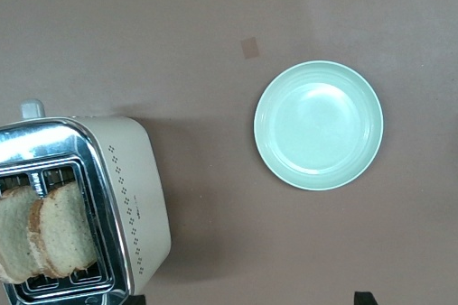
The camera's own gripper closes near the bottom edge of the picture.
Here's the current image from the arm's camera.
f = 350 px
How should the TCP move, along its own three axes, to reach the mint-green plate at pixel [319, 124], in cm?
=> right: 8.0 centimeters, up: 9.7 centimeters, forward: 40.1 centimeters
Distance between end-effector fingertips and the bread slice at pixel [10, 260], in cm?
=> 34.6 centimeters
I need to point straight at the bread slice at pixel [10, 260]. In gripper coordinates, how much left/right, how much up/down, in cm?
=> left: 27.4 centimeters, down: 5.4 centimeters
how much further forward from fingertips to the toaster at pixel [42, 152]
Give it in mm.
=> 226 millimeters
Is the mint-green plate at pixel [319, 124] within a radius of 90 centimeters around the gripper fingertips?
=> yes
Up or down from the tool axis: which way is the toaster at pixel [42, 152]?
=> up
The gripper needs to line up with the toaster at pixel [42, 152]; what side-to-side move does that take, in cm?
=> left: 24.8 centimeters
